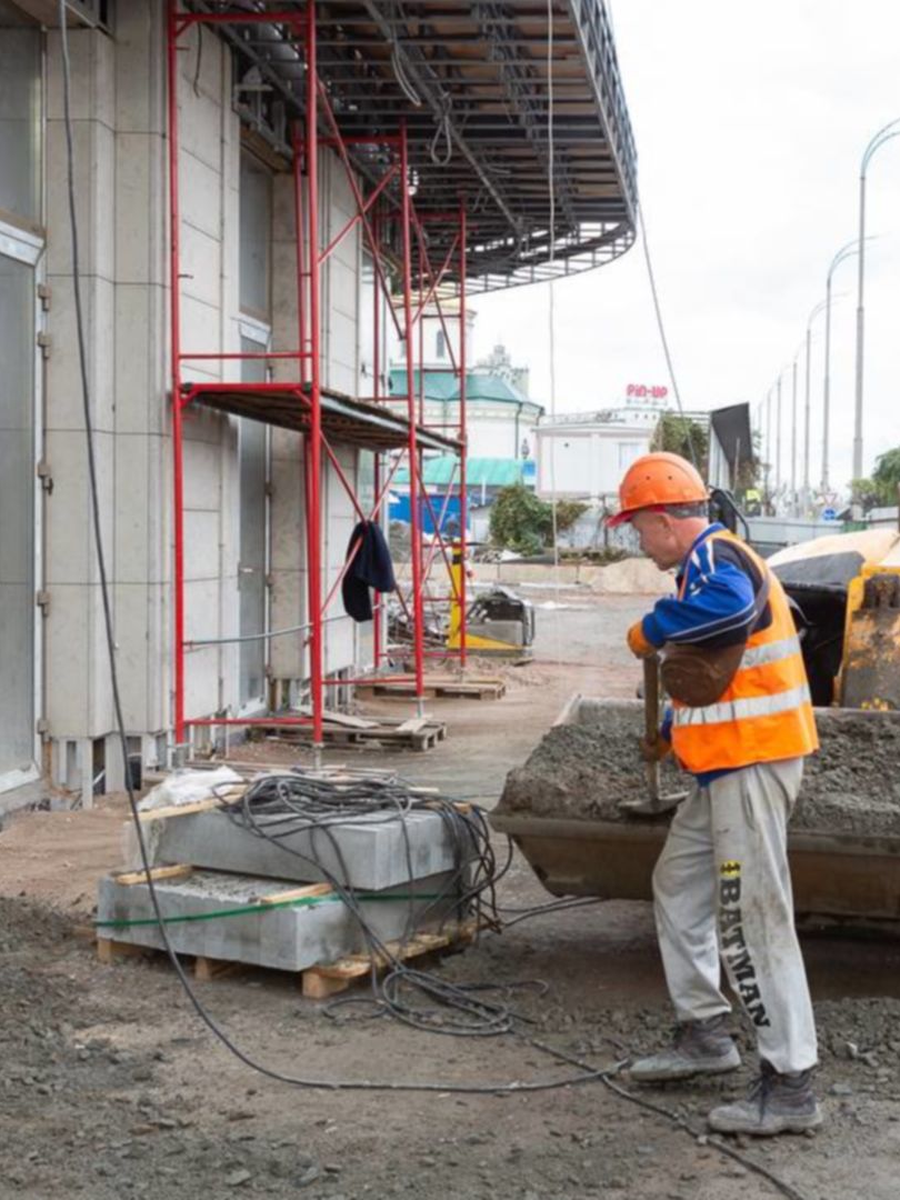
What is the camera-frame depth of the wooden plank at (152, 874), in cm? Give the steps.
Opposite edges: (112, 879), (192, 868)
Real span across the line of sight ~ 32.9 cm
Apparent span = sqrt((192 - 112)**2 + (879 - 868)**2) = 81 px
Focal length ~ 1610 px
Distance from the camera = focal length * real span / apparent span = 1610 * 32.9 / 81 = 653.9 cm
